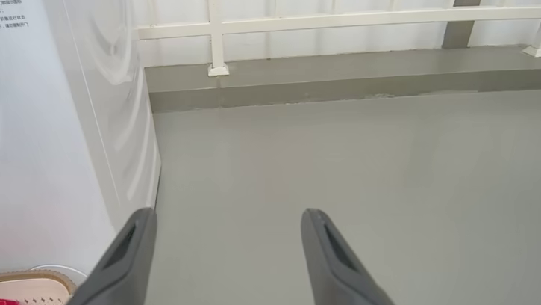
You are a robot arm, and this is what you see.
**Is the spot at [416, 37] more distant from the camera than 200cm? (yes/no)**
no

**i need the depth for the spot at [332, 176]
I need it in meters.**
It's roughly 0.846m from the lens.

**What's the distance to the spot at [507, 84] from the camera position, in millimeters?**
About 1246mm from the camera.

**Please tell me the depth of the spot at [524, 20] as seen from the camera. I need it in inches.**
Maybe 53.2in.

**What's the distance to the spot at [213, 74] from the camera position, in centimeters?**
Somewhere near 113.0cm.

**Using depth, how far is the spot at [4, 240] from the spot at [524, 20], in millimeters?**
Estimated: 1612mm.

